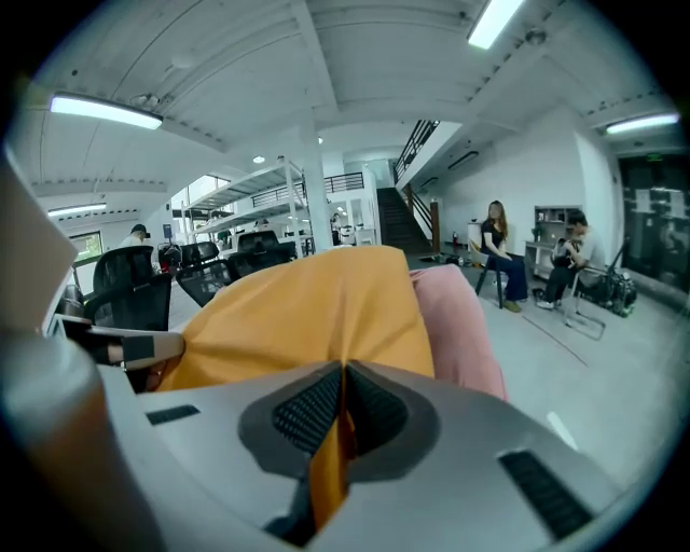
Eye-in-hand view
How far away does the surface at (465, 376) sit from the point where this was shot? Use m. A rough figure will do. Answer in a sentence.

From the viewpoint of this photo, the surface at (465, 376) is 0.2 m away.

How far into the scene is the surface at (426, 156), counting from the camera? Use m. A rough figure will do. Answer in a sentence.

From where the picture was taken, the surface at (426, 156) is about 3.1 m away.

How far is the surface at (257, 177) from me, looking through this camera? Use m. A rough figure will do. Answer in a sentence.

The surface at (257, 177) has a depth from the camera of 1.6 m.

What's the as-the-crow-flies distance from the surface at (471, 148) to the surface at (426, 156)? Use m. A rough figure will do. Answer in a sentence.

The distance of the surface at (471, 148) from the surface at (426, 156) is about 1.1 m.

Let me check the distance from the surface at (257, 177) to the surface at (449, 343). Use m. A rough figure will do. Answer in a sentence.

Measured in 3D, the distance from the surface at (257, 177) to the surface at (449, 343) is 2.2 m.

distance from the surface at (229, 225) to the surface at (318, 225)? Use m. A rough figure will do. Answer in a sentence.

The Euclidean distance from the surface at (229, 225) to the surface at (318, 225) measures 1.4 m.

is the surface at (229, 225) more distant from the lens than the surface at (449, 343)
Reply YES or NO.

YES.

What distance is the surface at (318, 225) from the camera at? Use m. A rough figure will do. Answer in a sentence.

Seen from the camera, the surface at (318, 225) lies at a depth of 2.1 m.

